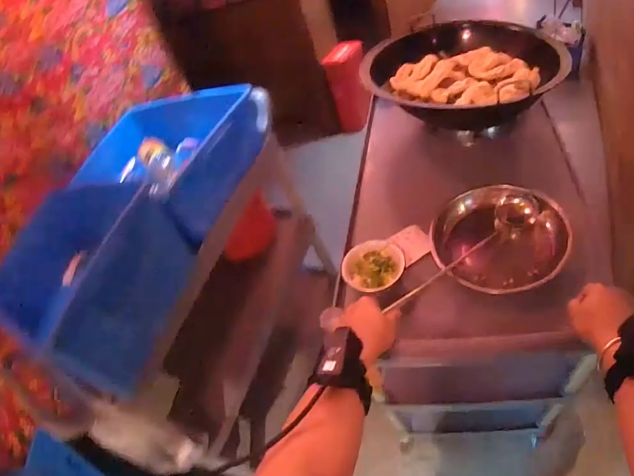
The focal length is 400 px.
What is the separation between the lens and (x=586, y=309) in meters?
0.399

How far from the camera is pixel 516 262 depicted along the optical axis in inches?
25.80

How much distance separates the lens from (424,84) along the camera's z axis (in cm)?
90.2

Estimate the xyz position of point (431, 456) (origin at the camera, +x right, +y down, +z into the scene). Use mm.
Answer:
(362, 749, 1161)

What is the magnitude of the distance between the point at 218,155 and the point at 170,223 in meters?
0.198

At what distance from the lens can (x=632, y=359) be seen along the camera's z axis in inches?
11.70

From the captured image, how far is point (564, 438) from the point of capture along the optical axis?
1041mm

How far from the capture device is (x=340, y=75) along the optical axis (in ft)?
7.108

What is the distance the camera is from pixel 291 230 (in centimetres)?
131.9

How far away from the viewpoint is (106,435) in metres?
0.668

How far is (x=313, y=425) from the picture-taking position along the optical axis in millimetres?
322

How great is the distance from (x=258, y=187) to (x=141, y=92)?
1.993ft

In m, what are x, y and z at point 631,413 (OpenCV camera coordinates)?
(0.295, 0.174, 0.264)

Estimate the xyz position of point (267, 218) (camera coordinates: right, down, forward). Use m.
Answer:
(-0.156, -0.059, 1.226)
